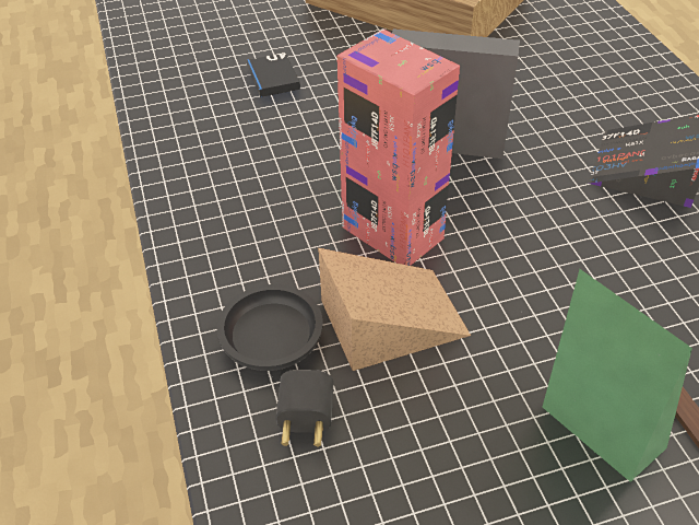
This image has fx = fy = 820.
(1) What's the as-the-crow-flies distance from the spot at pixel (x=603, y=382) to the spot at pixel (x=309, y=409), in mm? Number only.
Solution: 166
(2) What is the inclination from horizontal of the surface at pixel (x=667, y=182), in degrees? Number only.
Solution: 90
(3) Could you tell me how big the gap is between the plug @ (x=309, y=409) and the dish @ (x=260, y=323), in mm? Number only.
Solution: 12
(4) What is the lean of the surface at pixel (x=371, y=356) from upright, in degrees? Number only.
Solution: 0
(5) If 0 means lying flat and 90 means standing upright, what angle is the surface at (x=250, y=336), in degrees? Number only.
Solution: 0
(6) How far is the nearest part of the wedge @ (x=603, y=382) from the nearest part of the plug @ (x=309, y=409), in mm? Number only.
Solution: 129
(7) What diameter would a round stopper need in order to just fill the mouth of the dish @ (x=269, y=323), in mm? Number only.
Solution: 60
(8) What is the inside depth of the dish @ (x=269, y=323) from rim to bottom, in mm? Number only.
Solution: 10
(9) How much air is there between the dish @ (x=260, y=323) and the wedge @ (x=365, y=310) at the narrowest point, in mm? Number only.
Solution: 6
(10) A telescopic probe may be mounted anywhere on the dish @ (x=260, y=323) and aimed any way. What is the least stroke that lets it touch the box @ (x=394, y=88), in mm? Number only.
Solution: 72
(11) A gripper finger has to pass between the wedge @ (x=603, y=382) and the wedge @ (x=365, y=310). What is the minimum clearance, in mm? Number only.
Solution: 68
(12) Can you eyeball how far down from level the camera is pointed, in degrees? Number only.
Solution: 46
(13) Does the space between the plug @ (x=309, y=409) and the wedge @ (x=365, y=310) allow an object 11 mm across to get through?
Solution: Yes.
